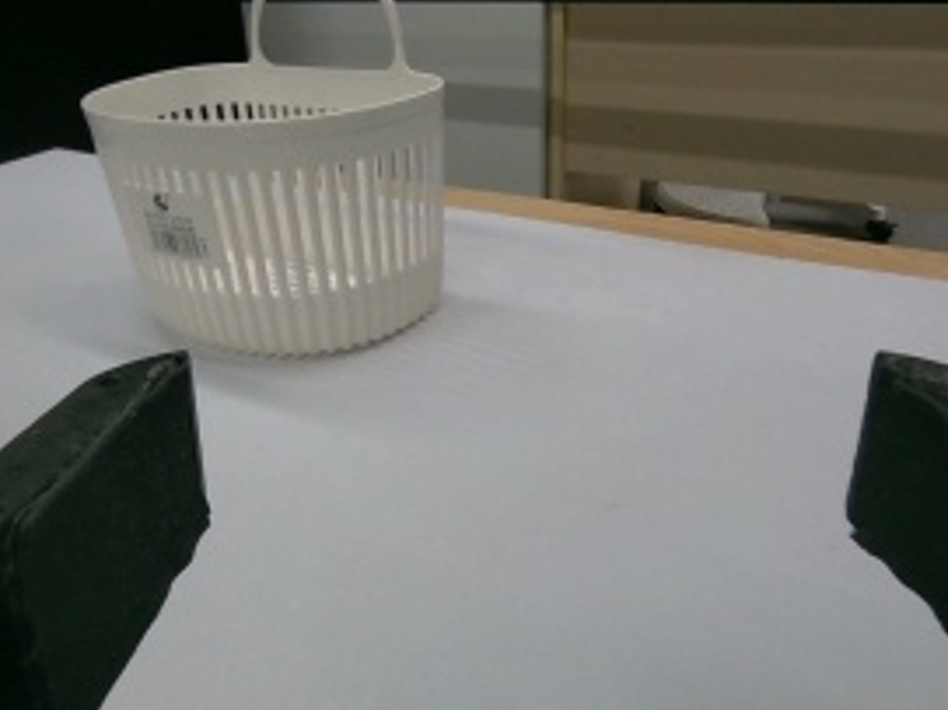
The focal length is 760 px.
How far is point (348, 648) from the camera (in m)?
0.189
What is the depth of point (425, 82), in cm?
33.2
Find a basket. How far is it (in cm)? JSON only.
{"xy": [274, 218], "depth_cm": 28.6}
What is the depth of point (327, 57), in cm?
165.4
